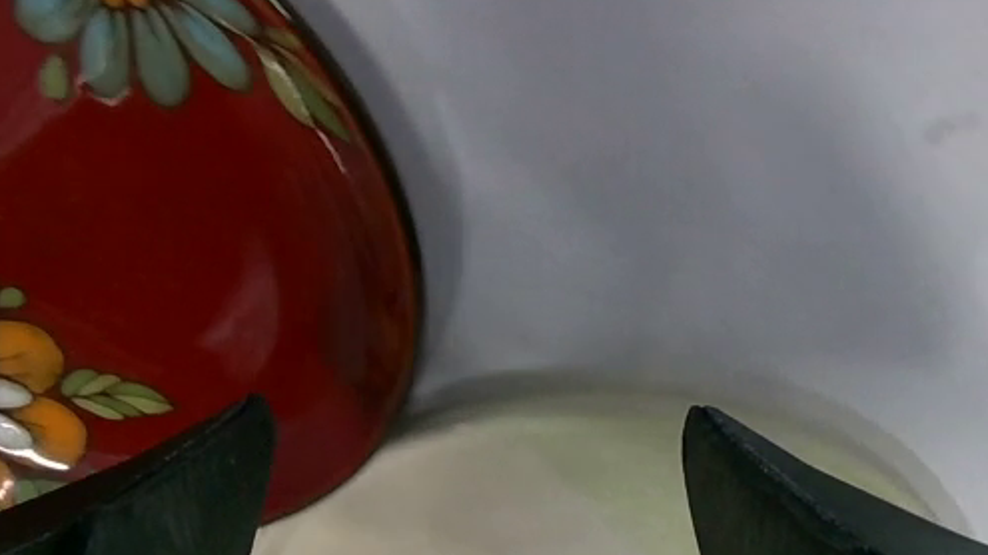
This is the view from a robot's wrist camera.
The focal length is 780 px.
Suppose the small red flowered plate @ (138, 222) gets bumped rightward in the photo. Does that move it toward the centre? yes
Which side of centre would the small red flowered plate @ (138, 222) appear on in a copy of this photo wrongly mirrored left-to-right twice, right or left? left
